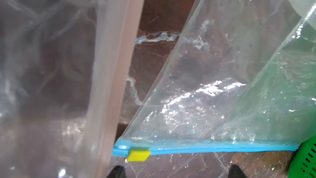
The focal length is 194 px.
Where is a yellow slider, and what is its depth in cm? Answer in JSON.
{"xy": [138, 155], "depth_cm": 12.7}
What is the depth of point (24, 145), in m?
0.098
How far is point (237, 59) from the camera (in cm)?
15.0
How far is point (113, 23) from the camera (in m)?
0.098
